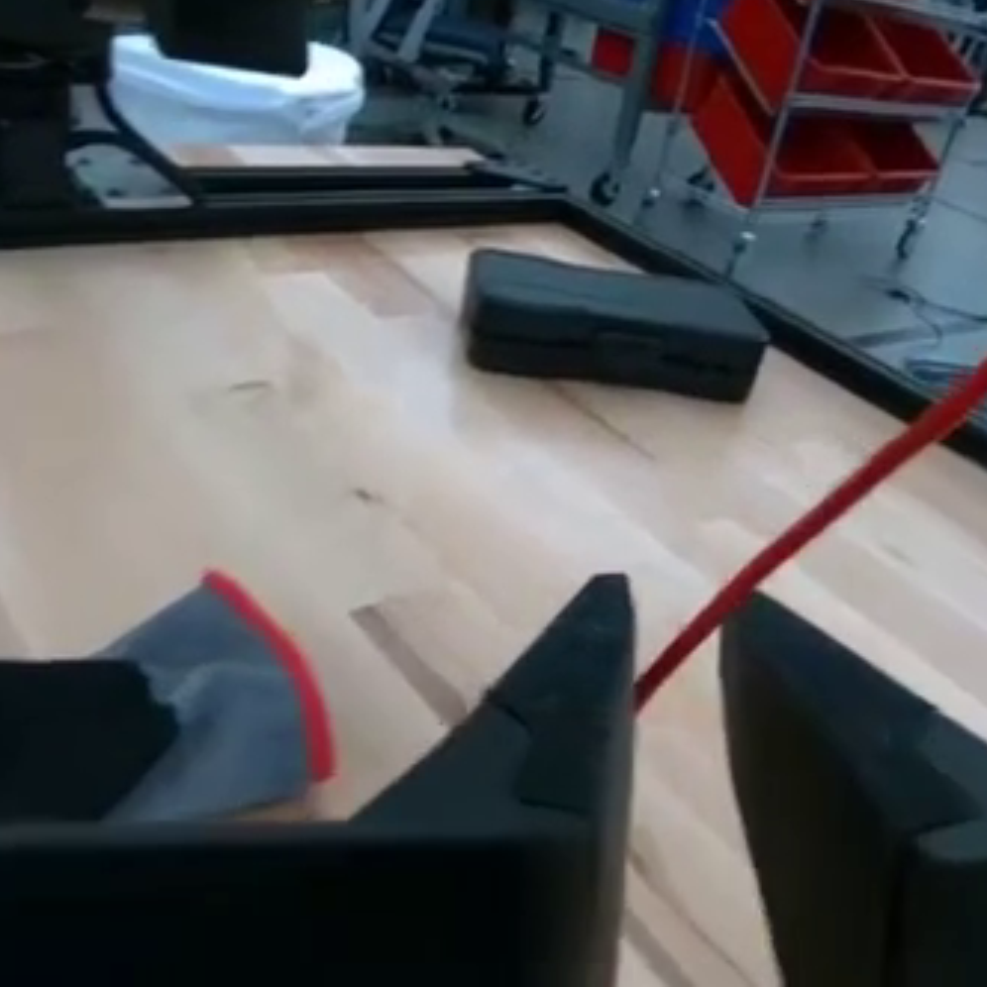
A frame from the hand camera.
### What distance is the black case at 563,319 from the camera at? (in mm)
Approximately 489 millimeters

### How long is the black case at 563,319, measured along its longest visible side? (in mm)
Approximately 159 millimeters

